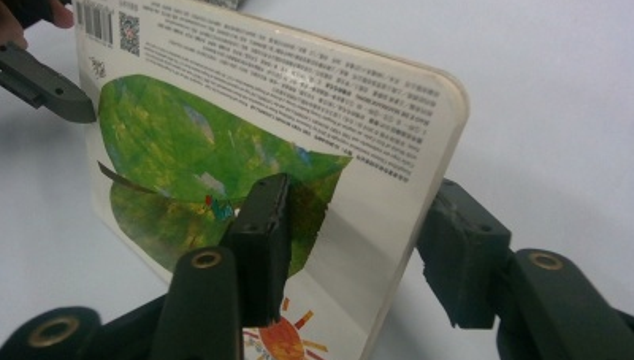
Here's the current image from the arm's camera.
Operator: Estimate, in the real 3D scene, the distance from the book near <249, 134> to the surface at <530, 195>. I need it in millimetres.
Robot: 130 mm
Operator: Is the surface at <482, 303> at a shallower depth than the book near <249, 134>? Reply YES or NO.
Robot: YES
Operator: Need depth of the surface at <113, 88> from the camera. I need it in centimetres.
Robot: 16.0 cm
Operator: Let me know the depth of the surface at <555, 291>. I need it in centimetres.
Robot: 5.8 cm
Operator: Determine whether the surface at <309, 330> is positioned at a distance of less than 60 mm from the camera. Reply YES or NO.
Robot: NO
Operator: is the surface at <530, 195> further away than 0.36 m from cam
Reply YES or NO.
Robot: NO
